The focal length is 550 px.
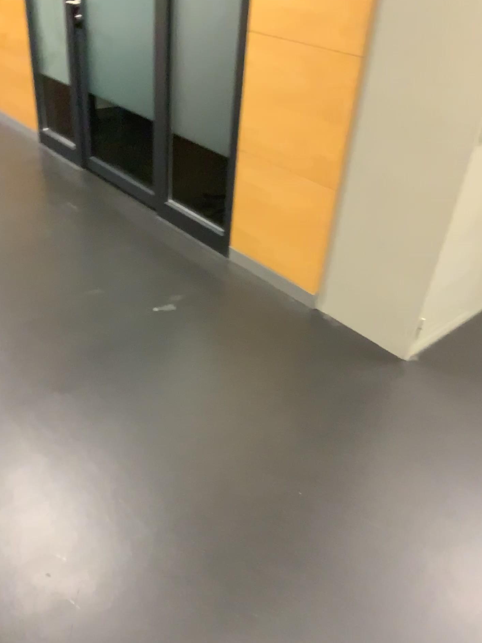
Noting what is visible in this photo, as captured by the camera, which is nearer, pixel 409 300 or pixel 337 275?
pixel 409 300

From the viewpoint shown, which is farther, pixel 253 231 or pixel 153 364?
pixel 253 231

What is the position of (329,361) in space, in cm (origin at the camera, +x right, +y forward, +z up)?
(36, 224, -17)

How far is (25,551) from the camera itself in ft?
4.74

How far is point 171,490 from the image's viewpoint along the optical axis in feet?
5.41

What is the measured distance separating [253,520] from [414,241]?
1194 millimetres

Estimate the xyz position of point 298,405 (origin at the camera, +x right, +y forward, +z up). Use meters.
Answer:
(0.21, 2.01, -0.31)

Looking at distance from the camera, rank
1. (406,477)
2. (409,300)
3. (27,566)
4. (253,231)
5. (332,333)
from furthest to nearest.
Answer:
(253,231), (332,333), (409,300), (406,477), (27,566)

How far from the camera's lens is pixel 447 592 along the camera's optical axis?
147cm

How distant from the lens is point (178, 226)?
3.12 metres

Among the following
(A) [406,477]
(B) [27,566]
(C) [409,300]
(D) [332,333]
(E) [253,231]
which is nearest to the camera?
(B) [27,566]

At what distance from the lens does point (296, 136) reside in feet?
7.66

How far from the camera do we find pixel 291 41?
219cm

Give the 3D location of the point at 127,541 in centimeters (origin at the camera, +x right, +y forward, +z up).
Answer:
(-31, 150, -60)

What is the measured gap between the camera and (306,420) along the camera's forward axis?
1.95 metres

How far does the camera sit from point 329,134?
2.19 meters

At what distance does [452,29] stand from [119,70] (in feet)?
7.30

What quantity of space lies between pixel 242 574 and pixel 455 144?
1498 millimetres

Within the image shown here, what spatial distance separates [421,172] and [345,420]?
933mm

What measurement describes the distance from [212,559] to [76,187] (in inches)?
106

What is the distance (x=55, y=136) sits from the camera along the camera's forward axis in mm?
4077

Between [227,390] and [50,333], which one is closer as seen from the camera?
[227,390]

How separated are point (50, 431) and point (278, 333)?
103cm
